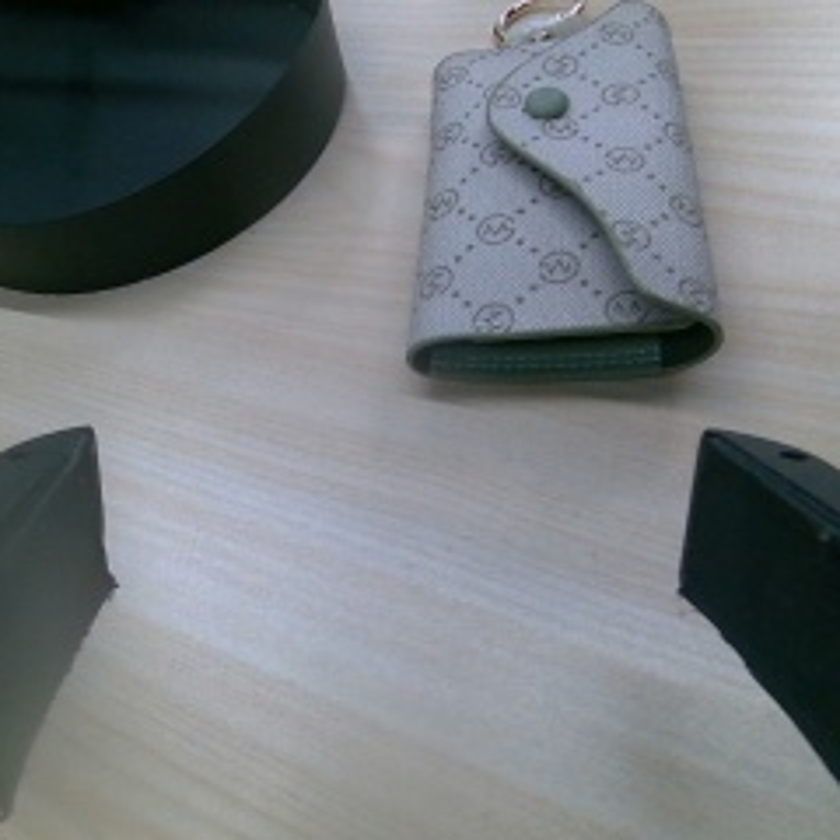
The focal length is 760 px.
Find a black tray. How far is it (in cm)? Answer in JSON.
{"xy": [33, 145], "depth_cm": 27.5}
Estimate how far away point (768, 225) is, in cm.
18.1
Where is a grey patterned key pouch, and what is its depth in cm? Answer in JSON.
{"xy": [565, 260], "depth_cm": 16.4}
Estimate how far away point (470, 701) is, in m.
0.14
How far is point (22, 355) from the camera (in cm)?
22.1
